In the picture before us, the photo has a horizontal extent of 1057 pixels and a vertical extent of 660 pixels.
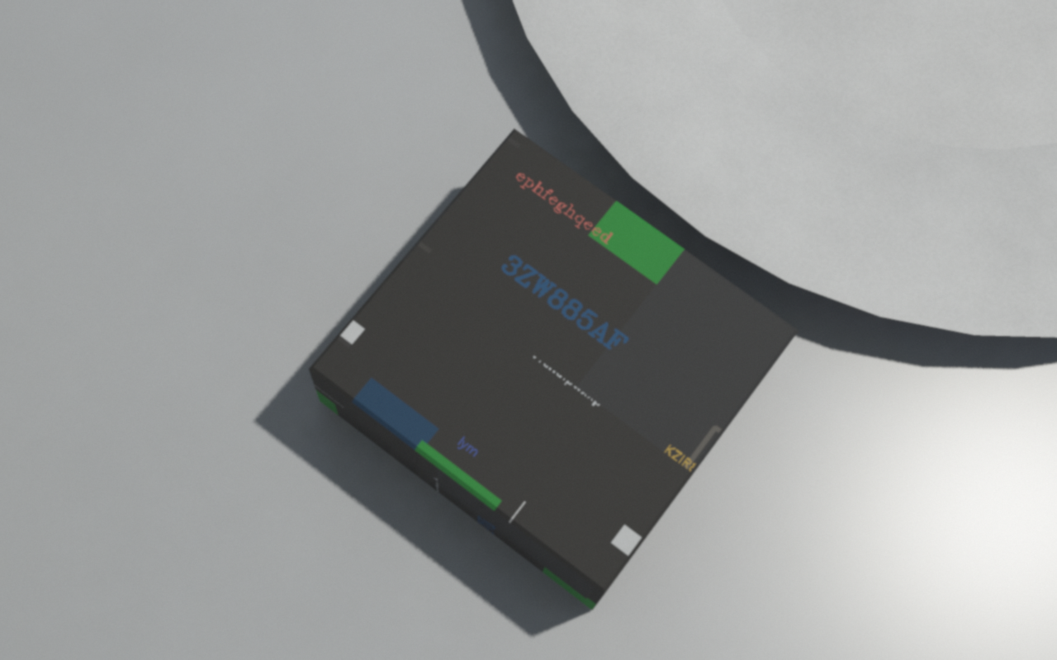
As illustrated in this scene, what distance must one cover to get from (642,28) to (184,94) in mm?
112

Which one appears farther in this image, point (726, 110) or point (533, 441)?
point (726, 110)

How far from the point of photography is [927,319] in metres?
0.320

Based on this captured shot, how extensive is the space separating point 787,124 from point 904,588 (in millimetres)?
112

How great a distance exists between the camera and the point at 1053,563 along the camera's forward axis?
321 millimetres

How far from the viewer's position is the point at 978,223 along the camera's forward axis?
0.334 m

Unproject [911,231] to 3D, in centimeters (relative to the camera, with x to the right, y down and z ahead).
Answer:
(8.9, -2.3, 33.1)

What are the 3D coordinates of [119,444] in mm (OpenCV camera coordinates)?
(-91, 26, 319)

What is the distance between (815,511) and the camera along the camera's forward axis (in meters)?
0.322

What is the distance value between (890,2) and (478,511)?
0.167 metres

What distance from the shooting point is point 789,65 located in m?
0.352

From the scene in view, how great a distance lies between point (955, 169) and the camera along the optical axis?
343mm

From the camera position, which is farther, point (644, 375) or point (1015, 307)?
point (1015, 307)

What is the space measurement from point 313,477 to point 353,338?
0.038 m

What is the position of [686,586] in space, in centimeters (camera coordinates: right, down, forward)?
(3.5, 5.7, 31.6)

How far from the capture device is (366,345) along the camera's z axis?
11.83 inches

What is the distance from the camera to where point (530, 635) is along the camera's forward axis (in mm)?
311

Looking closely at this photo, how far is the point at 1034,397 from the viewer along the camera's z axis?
0.333 m

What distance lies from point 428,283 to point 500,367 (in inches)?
0.95

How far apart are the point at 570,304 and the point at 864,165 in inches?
3.38
